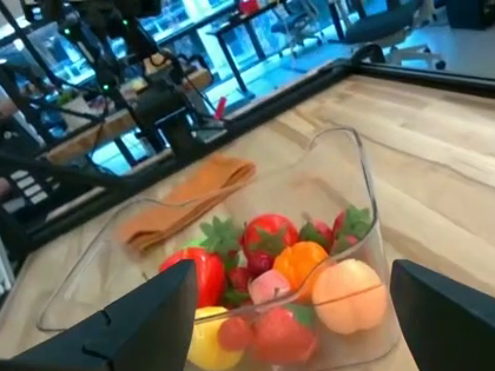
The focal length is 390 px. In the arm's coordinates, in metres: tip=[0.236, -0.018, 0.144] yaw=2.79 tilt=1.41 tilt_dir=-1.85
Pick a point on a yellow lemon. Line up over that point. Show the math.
Yellow lemon: pixel (208, 357)
Going straight down, the gripper lands: below the image
Gap right in the image ~ -0.110 m
Gap up in the image ~ 0.091 m
Image right, in the arm's axes = (cos(yaw), sin(yaw)) = (cos(2.79), sin(2.79)) = (-0.939, 0.344)
Image up, in the arm's axes = (-sin(yaw), cos(yaw)) = (-0.344, -0.939)
Move = gap right * image right + gap up * image up = -0.110 * (-0.939, 0.344) + 0.091 * (-0.344, -0.939) = (0.072, -0.123) m
Goal = tip + move = (0.236, -0.018) + (0.072, -0.123) = (0.308, -0.141) m
Distance to move = sqrt(0.072**2 + (-0.123)**2) = 0.143 m
Lined up before the move (within 0.02 m)? 0.143 >= 0.02, so no
